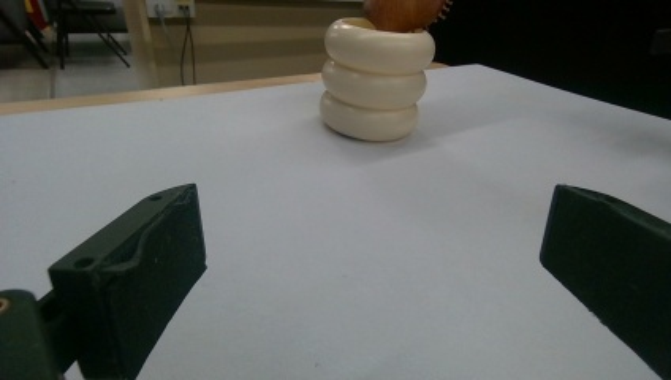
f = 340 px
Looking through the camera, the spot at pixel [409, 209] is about 252mm away.
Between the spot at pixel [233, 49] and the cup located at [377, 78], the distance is 1417mm.
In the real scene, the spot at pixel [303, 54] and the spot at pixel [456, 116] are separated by 1442mm, point to point.
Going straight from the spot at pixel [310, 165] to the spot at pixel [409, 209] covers 93mm.
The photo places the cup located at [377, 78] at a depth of 307mm.
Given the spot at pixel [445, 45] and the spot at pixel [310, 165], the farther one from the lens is the spot at pixel [445, 45].
